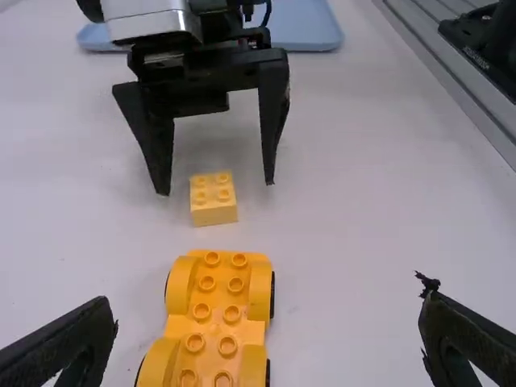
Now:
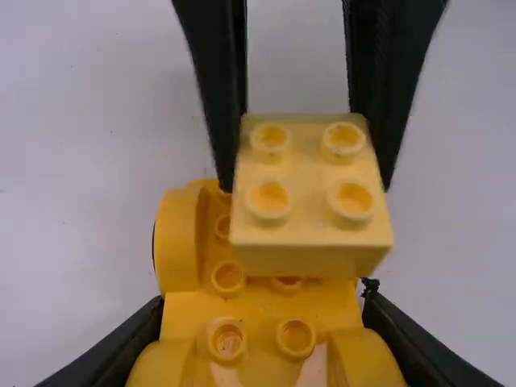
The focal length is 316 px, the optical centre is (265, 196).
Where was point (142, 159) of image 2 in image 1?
[155, 239]
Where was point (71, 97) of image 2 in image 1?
[107, 193]
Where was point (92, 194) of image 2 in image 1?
[124, 263]
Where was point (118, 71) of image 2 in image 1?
[139, 173]
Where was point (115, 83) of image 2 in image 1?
[137, 183]
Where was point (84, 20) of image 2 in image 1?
[114, 131]
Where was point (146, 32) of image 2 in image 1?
hidden
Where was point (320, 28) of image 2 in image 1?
hidden
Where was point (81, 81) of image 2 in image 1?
[114, 181]
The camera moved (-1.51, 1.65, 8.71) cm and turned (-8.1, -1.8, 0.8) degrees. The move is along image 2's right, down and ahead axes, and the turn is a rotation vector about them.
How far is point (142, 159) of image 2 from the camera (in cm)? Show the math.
Match in image 1: (155, 239)
Lens distortion: small
Corrected for the turn = (155, 239) rotated by (8.1, 1.8, -0.8) degrees = (167, 195)
Parallax in y = 195 - 159 = 36 px
Pixels from centre = 195 - 196 = -1 px
Depth = (focal length * move down - pixels from centre * move ahead) / parallax = (316 * 1.65 - (-1) * 8.71) / 36 = (521.4 - (-8.71)) / 36 = 530.11 / 36 = 14.7 cm
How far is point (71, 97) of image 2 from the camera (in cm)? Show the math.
Match in image 1: (107, 193)
Lens distortion: small
Corrected for the turn = (107, 193) rotated by (8.1, 1.8, -0.8) degrees = (117, 150)
Parallax in y = 150 - 97 = 53 px
Pixels from centre = 150 - 196 = -46 px
Depth = (focal length * move down - pixels from centre * move ahead) / parallax = (316 * 1.65 - (-46) * 8.71) / 53 = (521.4 - (-400.66)) / 53 = 922.06 / 53 = 17.4 cm
